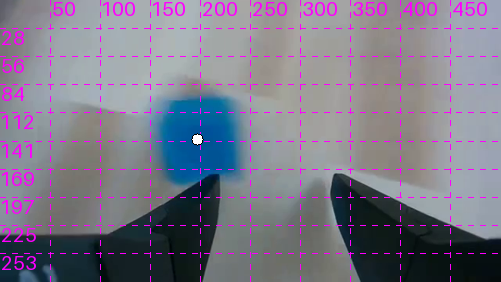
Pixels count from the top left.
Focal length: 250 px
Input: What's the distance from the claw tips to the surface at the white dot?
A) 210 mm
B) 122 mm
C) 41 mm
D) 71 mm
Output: C
